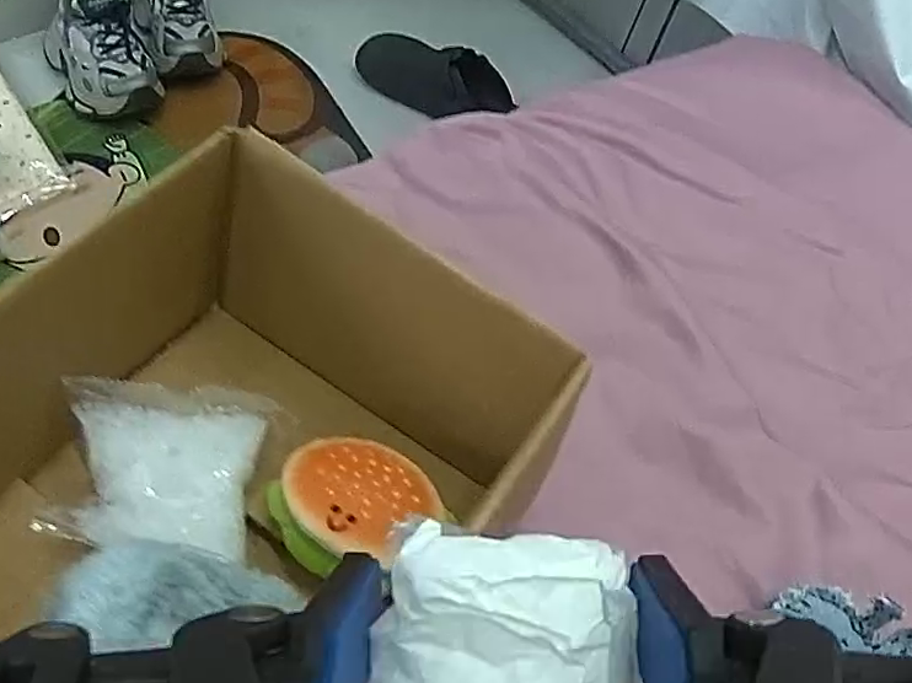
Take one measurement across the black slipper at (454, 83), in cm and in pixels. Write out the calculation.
Physical span: about 23.5 cm
Endpoints: (353, 63), (513, 96)
Span in the image = sqrt((513 - 353)^2 + (96 - 63)^2) = 163 px
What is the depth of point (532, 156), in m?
0.49
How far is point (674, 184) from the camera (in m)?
0.51
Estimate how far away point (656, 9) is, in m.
1.36
